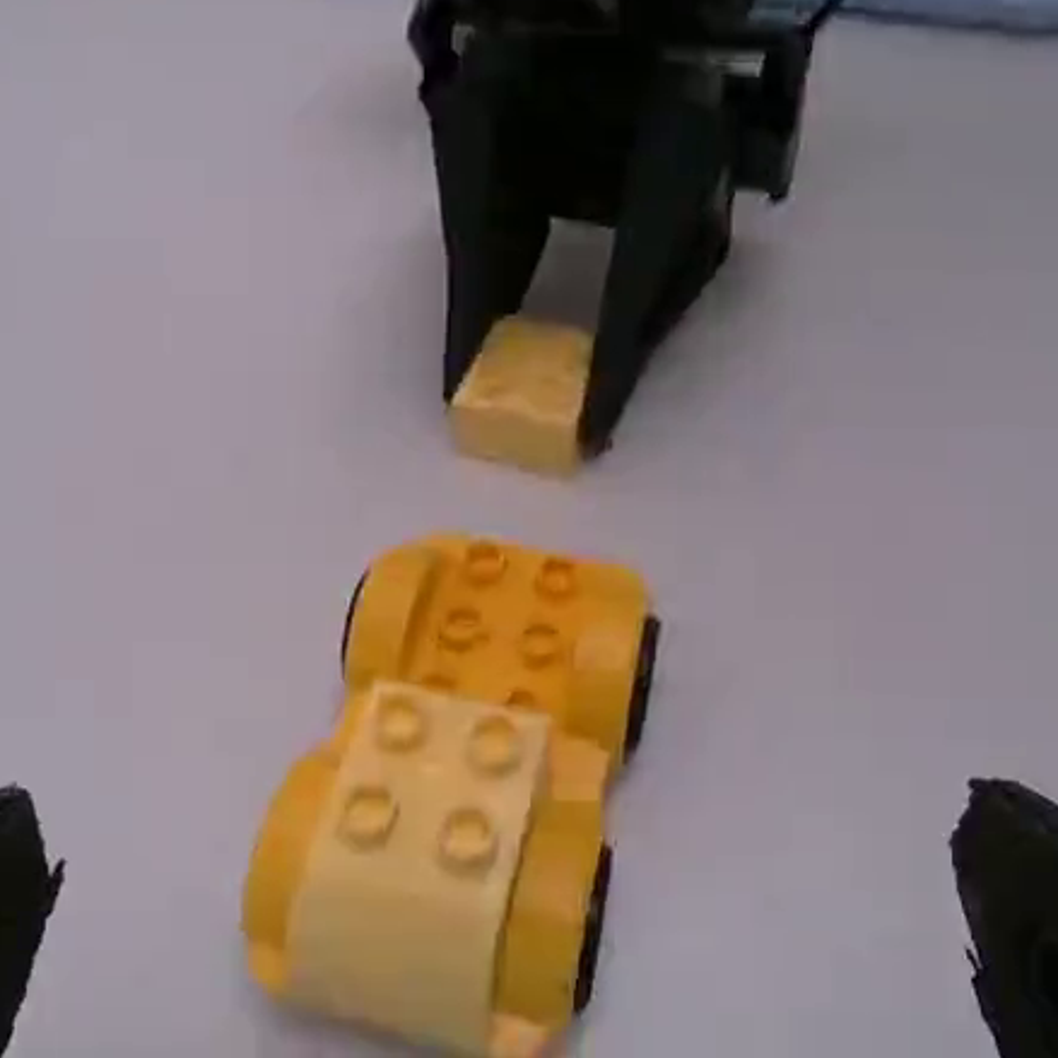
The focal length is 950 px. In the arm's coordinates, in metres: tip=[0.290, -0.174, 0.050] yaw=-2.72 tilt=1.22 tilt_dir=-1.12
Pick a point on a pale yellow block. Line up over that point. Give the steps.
Pale yellow block: pixel (410, 861)
Going straight down, the gripper lands at: (545, 1022)
Error right in the image ≈ -0.019 m
Error up in the image ≈ 0.018 m
Image right, in the arm's axes = (cos(yaw), sin(yaw)) = (cos(-2.72), sin(-2.72)) = (-0.912, -0.409)
Image up, in the arm's axes = (-sin(yaw), cos(yaw)) = (0.409, -0.912)
Move = error right × image right + error up × image up = -0.019 × (-0.912, -0.409) + 0.018 × (0.409, -0.912) = (0.025, -0.009) m
Target = tip + move = (0.290, -0.174) + (0.025, -0.009) = (0.315, -0.183) m
Distance to move = √(0.025² + (-0.009)²) = 0.027 m
Lined up already (within 0.02 m)? 0.027 ≥ 0.02, so no
